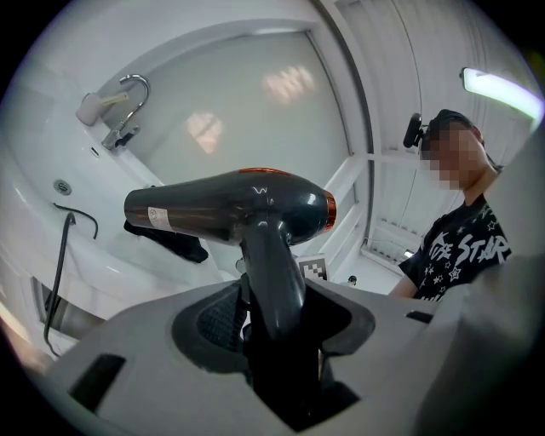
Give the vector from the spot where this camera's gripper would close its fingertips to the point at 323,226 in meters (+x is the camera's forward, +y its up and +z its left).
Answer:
(0.012, 0.044, -0.042)

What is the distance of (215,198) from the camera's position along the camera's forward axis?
106mm

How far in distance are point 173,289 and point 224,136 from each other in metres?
0.75

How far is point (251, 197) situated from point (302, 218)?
4.8 cm

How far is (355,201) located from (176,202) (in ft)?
8.82

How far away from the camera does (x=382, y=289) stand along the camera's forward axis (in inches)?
110.15

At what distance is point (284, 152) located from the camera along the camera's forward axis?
922 millimetres

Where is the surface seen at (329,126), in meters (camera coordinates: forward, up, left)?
(1.119, 0.951, -0.591)

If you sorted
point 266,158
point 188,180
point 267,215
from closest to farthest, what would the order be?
point 267,215 → point 188,180 → point 266,158

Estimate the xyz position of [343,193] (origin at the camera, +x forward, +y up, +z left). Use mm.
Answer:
(1407, 279, -845)

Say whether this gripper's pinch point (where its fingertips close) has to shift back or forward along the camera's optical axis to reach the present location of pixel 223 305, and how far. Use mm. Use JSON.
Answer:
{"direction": "back", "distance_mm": 37}

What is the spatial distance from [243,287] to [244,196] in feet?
0.25

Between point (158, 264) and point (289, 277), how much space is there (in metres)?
0.27

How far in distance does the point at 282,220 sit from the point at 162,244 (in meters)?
0.32

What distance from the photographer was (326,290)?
0.259 ft

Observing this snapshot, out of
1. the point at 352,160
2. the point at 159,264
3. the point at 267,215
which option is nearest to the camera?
the point at 267,215

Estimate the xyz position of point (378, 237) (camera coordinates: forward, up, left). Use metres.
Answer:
(2.789, -0.528, -2.769)

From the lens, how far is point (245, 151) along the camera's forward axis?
2.445 feet

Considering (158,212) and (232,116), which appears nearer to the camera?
(158,212)

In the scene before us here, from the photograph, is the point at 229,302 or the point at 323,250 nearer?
the point at 229,302

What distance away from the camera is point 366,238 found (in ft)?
10.34

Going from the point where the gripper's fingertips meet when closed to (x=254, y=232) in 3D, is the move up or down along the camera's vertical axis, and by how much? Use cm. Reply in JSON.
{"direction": "up", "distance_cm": 4.1}

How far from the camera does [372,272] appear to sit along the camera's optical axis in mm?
3140

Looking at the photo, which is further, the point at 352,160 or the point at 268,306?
the point at 352,160

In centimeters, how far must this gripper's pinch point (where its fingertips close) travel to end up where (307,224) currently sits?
5.3

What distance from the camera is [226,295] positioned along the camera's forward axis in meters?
0.08

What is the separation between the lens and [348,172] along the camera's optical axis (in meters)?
1.40
